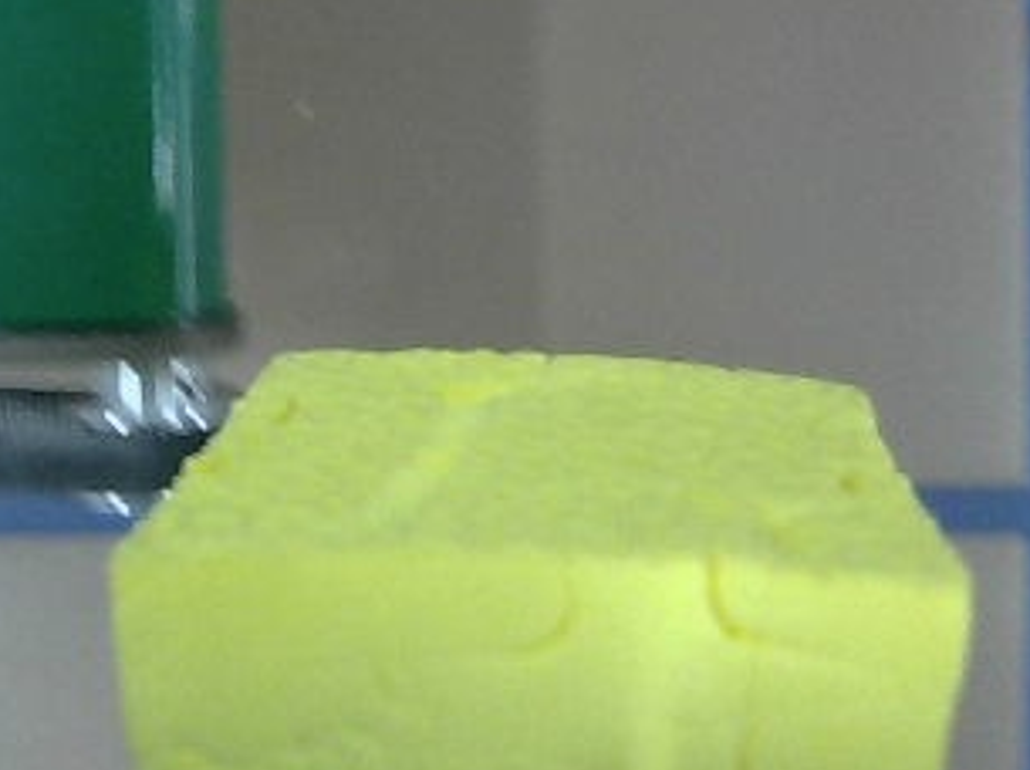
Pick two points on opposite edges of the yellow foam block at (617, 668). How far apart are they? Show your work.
Actual span ~ 6.0 cm
Edge pixels: (119, 668), (964, 668)
Span in the image = 964 - 119 = 845 px
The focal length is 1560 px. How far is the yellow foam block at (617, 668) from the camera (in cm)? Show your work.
Depth = focal length * actual span / span in the image = 1560 * 6.0 / 845 = 11.1 cm
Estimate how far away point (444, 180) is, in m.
0.30
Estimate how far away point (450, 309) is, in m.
0.30
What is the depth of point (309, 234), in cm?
30.3
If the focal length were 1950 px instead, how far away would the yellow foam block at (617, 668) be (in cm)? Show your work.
Depth = focal length * actual span / span in the image = 1950 * 6.0 / 845 = 13.8 cm
